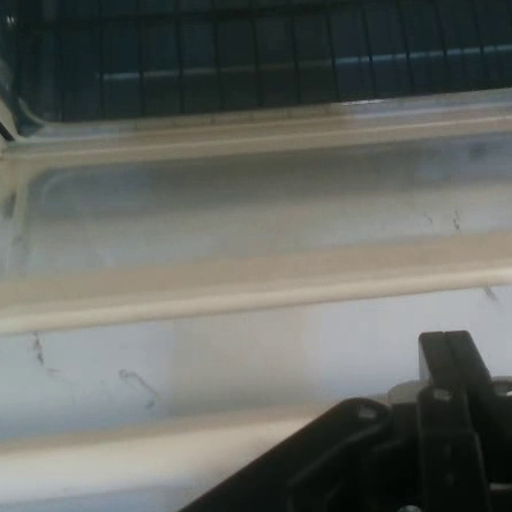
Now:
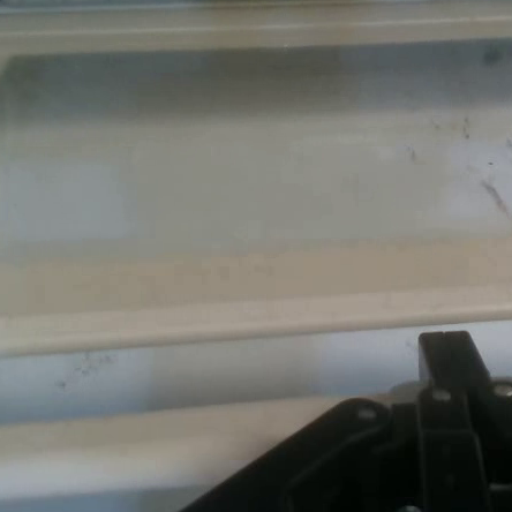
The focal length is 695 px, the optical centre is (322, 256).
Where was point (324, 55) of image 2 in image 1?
[325, 157]
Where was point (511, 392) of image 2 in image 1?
on the gripper
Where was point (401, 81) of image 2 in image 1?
[395, 178]
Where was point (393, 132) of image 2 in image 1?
[389, 225]
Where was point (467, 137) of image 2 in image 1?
[456, 228]
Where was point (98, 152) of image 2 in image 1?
[126, 255]
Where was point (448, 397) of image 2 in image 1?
on the gripper
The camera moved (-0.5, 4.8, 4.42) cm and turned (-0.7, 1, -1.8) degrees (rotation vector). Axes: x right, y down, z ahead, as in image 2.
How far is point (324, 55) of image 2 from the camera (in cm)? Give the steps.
Same point in image 1: (325, 157)
Lens distortion: small
With the camera's turn undone = (325, 157) rotated by (0.7, -1, 1.8) degrees = (316, 148)
Shift in y = 148 - 55 = 93 px
Pixels from centre = 148 - 256 = -108 px
Depth = (focal length * move down - pixels from centre * move ahead) / shift = (695 * 4.8 - (-108) * 4.42) / 93 = (3336 - (-477.36)) / 93 = 3813.36 / 93 = 41.0 cm
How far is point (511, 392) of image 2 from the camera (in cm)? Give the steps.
Same point in image 1: it moves with the camera, so can't triangulate
Depth by eye ~ 13.8 cm
